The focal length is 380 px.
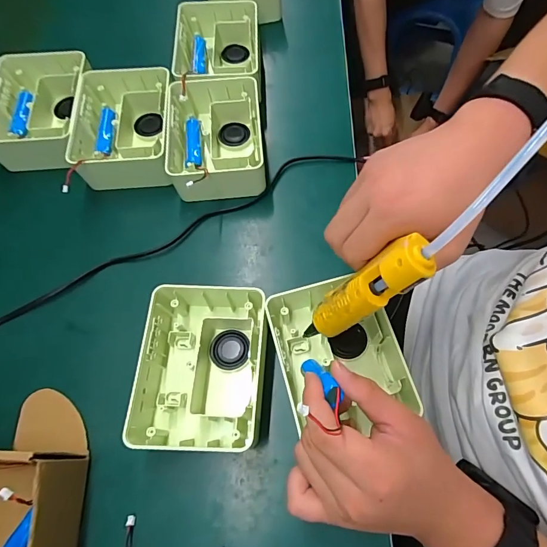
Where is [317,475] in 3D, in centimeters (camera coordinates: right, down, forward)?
(3.2, 14.4, 26.0)

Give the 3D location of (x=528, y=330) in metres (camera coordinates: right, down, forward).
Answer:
(0.224, 0.050, 0.306)

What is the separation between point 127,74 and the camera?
0.498m

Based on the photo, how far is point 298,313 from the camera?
387 millimetres

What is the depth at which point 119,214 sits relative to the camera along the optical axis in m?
0.478

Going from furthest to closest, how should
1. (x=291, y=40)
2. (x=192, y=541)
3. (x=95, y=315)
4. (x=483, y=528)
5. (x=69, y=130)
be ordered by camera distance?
(x=291, y=40) → (x=69, y=130) → (x=95, y=315) → (x=192, y=541) → (x=483, y=528)

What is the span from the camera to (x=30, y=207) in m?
0.477

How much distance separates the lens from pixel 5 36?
3.113ft

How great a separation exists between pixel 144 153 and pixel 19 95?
0.645 feet

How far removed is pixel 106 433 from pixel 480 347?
0.360m

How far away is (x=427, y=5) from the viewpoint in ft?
3.447

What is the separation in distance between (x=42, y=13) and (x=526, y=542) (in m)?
1.239

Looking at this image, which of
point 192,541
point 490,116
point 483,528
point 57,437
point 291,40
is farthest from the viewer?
point 291,40

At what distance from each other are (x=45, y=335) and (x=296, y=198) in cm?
29.7

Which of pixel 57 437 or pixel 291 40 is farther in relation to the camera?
pixel 291 40

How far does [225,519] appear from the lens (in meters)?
0.319

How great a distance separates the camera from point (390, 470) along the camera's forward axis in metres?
0.227

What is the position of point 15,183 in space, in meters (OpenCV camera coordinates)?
(-0.305, -0.106, 0.497)

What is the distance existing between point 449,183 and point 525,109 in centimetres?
8.4

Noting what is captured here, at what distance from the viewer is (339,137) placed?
2.173ft

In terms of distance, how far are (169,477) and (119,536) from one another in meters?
0.056

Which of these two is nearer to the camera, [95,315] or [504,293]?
[504,293]
